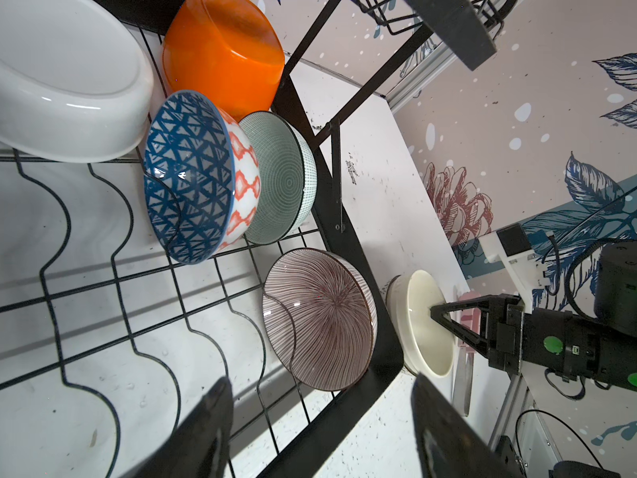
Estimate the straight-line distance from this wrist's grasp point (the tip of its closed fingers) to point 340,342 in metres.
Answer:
0.161

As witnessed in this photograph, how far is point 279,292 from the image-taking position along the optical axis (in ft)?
0.864

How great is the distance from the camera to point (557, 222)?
555 millimetres

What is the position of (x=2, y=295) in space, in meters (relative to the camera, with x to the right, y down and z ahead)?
(-0.192, 0.032, 0.166)

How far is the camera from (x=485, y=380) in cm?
52.2

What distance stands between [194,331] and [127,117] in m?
0.153

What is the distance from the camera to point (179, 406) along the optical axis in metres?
0.201

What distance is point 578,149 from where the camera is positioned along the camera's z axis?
51.8 cm

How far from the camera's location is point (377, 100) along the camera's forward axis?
675 millimetres

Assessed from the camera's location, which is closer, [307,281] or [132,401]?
[132,401]

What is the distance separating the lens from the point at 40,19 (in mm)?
165

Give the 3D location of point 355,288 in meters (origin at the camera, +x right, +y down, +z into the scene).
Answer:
(0.032, 0.039, 0.232)

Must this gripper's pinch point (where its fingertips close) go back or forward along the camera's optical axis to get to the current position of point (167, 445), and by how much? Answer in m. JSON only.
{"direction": "back", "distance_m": 0.029}

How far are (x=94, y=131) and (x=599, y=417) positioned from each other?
930 mm

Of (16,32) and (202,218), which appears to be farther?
(202,218)

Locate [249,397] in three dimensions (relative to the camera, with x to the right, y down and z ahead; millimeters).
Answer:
(-60, 129, 237)

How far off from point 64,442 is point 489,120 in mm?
806

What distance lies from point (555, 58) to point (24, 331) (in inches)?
33.13

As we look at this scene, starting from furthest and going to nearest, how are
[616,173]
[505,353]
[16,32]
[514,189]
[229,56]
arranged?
[514,189] > [616,173] > [505,353] > [229,56] > [16,32]

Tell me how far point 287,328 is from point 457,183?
2.014 ft

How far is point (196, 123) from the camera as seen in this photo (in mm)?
217

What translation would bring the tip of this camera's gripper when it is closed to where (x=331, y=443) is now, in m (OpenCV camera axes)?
(0.009, 0.096, 0.112)

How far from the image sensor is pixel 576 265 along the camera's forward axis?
53.9cm

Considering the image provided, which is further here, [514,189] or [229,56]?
[514,189]

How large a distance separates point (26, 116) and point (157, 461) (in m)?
0.200

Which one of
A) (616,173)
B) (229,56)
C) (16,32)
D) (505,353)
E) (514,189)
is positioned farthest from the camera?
(514,189)

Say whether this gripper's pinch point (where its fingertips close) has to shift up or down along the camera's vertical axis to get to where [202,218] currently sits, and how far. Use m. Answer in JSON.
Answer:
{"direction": "up", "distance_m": 0.066}
